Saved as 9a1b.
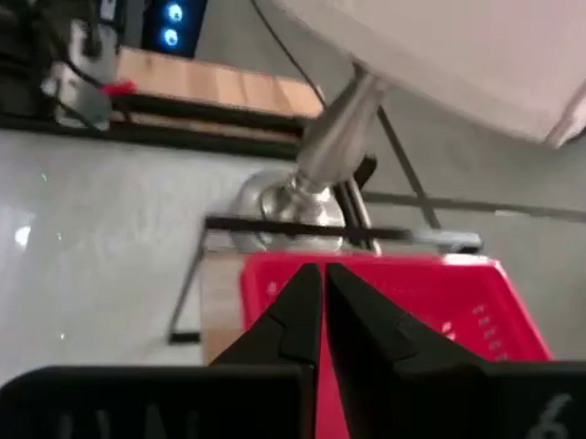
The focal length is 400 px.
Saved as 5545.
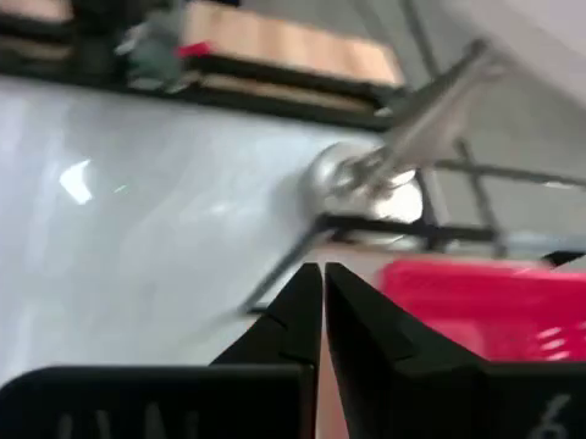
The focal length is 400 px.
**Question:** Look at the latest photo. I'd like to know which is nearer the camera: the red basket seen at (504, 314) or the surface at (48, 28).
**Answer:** Comparing the red basket seen at (504, 314) and the surface at (48, 28), the smaller distance from the camera belongs to the red basket seen at (504, 314).

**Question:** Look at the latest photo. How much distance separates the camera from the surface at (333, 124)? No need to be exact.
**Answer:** The camera is separated from the surface at (333, 124) by 48 cm.

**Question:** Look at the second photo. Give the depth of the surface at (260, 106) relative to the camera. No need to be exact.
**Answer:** The z-distance from the camera to the surface at (260, 106) is 45 cm.

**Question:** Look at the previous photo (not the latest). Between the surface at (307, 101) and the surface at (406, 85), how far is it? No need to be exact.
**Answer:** Measured point to point, the surface at (406, 85) and the surface at (307, 101) are 44 cm apart.

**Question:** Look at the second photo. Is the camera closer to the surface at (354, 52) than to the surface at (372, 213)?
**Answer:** No.

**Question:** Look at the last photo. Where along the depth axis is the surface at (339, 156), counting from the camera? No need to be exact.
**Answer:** The surface at (339, 156) sits 42 cm from the camera.

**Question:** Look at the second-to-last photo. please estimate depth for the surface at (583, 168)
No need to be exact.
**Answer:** The depth of the surface at (583, 168) is 258 cm.

